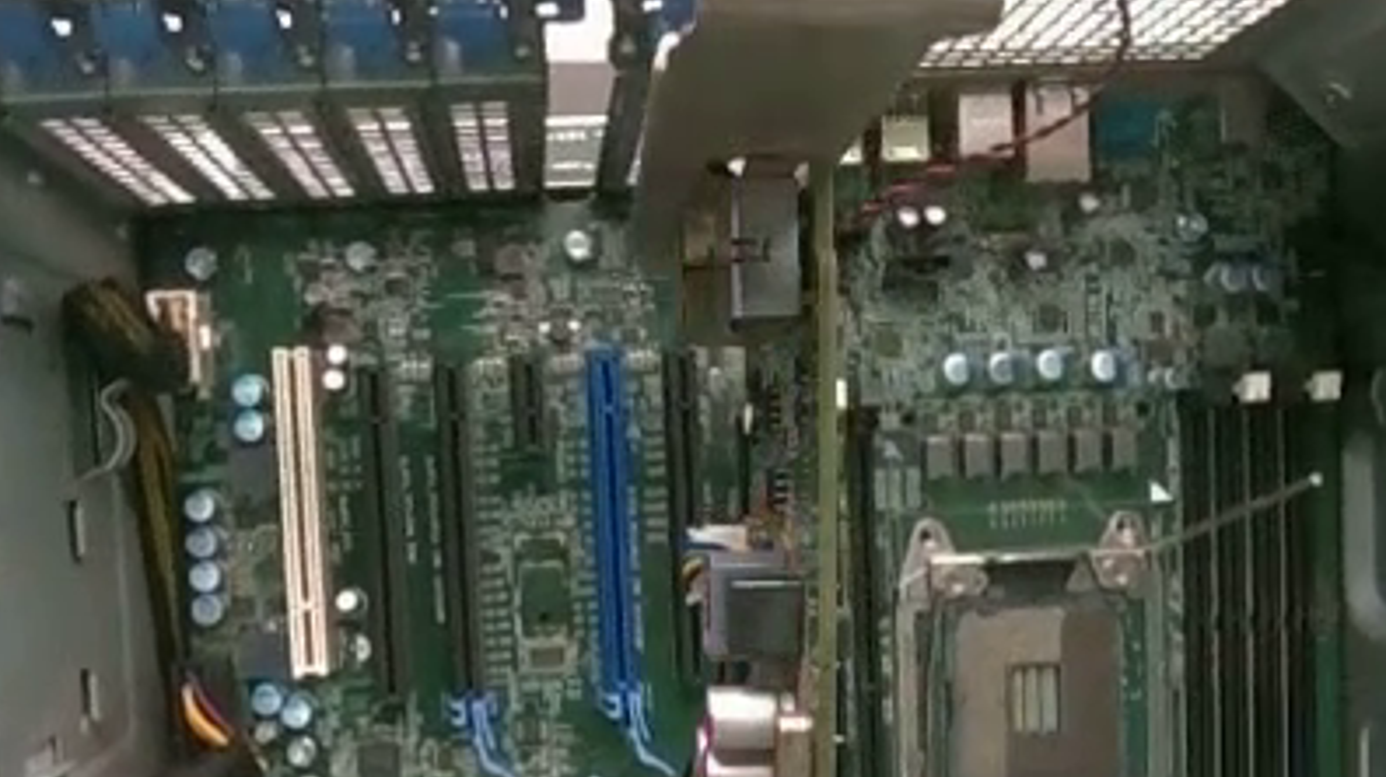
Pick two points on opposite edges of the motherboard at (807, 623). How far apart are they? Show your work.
Physical size ≈ 31.7 cm
Endpoints: (197, 651), (1333, 600)
Size in pixels = √((1333 - 197)² + (651 - 600)²) = 1137 px
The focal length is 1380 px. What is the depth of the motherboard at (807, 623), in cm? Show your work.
Distance = focal length × physical size / size in pixels = 1380 × 31.7 / 1137 = 38.5 cm
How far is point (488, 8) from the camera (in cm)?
25.2
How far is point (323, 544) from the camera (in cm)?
36.0
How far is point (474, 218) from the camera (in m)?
0.370
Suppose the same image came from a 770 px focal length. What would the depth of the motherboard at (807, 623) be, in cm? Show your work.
Distance = focal length × physical size / size in pixels = 770 × 31.7 / 1137 = 21.5 cm
